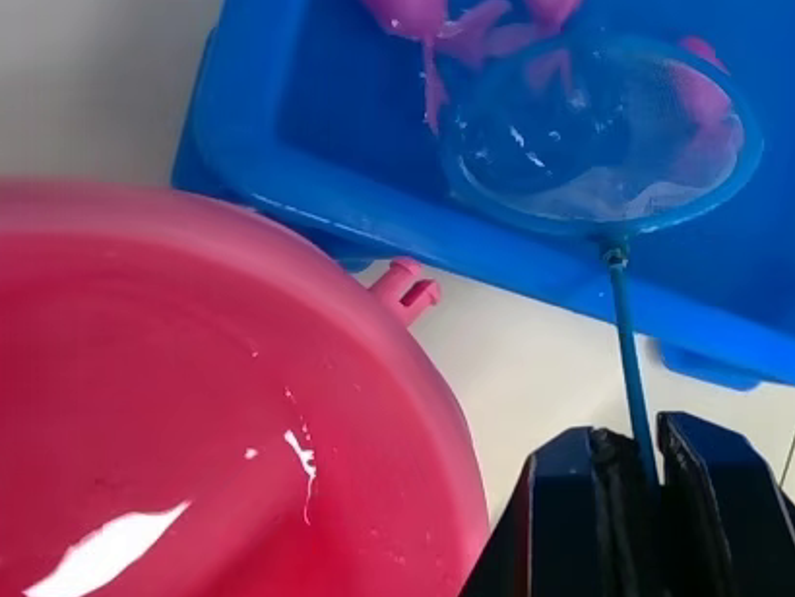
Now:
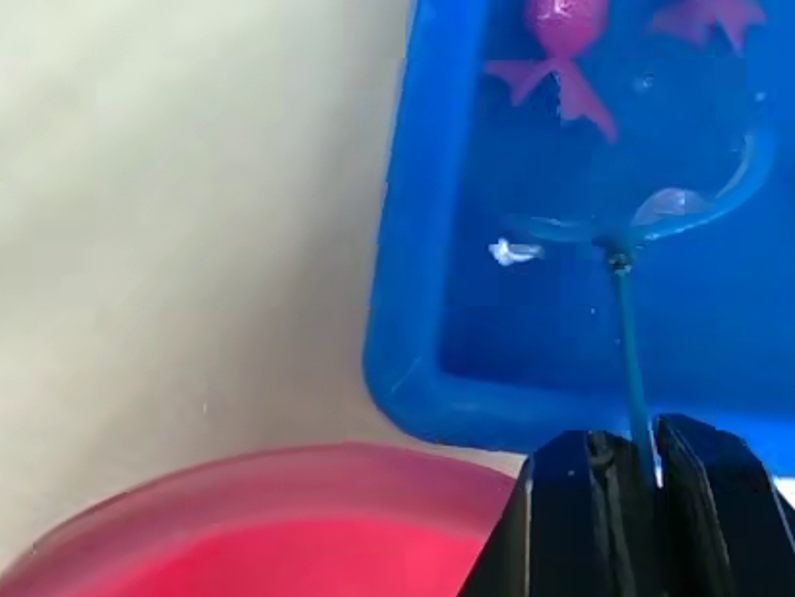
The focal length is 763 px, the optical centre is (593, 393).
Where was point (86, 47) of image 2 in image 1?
out of view
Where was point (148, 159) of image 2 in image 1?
out of view
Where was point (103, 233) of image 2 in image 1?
out of view
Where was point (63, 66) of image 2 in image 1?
out of view
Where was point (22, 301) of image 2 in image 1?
out of view
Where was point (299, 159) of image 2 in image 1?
out of view
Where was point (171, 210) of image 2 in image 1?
out of view
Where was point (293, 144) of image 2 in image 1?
out of view
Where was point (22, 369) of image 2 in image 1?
out of view
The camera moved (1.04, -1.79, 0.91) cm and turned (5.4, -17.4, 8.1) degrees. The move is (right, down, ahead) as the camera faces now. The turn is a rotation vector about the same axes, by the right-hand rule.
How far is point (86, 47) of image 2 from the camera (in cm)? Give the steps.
Same point in image 1: out of view, so can't triangulate
Depth ≈ 18.7 cm
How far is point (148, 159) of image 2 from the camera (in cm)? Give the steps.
Same point in image 1: out of view, so can't triangulate
Depth ≈ 18.9 cm
